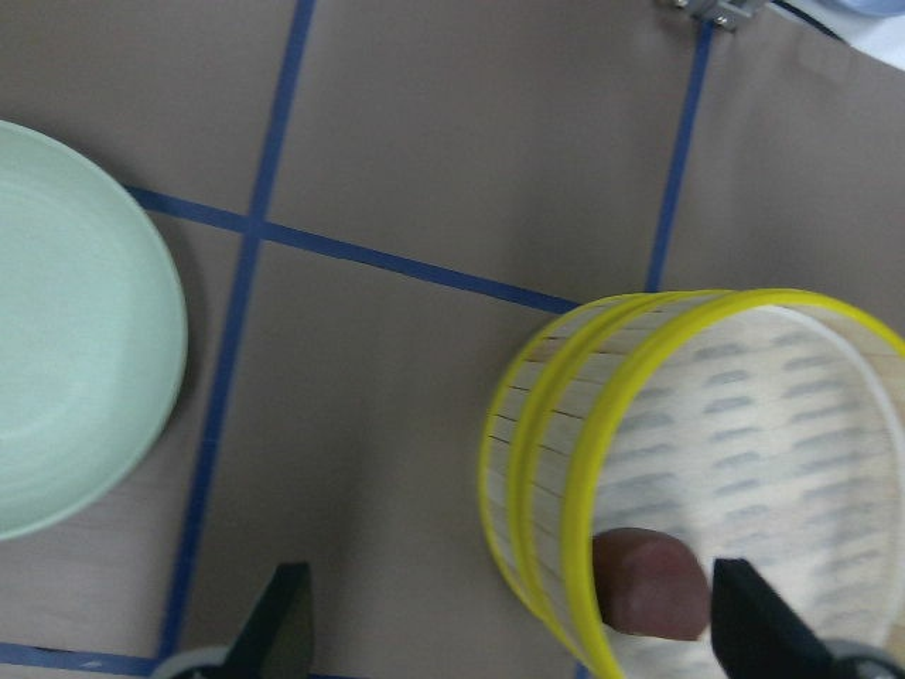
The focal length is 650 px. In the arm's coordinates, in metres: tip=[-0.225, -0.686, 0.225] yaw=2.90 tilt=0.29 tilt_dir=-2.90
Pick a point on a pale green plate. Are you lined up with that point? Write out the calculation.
Pale green plate: pixel (92, 304)
Where the gripper would land: (379, 452)
Error right in the image ≈ -0.149 m
Error up in the image ≈ 0.084 m
Image right, in the arm's axes = (cos(yaw), sin(yaw)) = (cos(2.90), sin(2.90)) = (-0.971, 0.239)
Image up, in the arm's axes = (-sin(yaw), cos(yaw)) = (-0.239, -0.971)
Move = error right · image right + error up · image up = -0.149 · (-0.971, 0.239) + 0.084 · (-0.239, -0.971) = (0.125, -0.117) m
Target = tip + move = (-0.225, -0.686) + (0.125, -0.117) = (-0.100, -0.803) m
Distance to move = √(0.125² + (-0.117)²) = 0.171 m
Lined up (within 0.02 m)? 0.171 ≥ 0.02, so no
